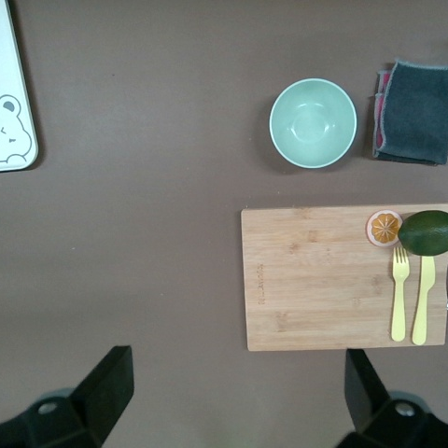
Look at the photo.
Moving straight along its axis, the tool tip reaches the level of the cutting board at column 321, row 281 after 0.409 meters.
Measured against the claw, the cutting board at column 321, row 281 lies right.
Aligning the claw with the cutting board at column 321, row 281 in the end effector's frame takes 0.103 meters right and 0.078 meters down.
